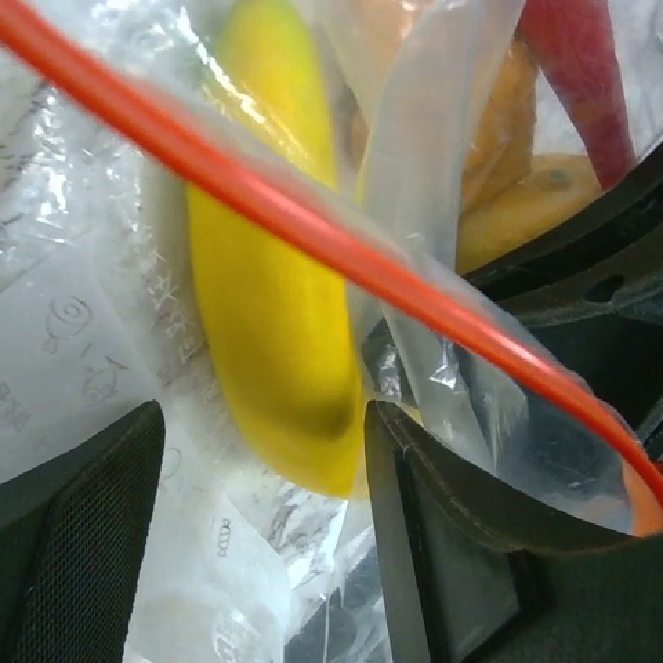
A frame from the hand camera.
How far apart are the jaw tips and the yellow banana at 272,304, in cm? Number only.
3.0
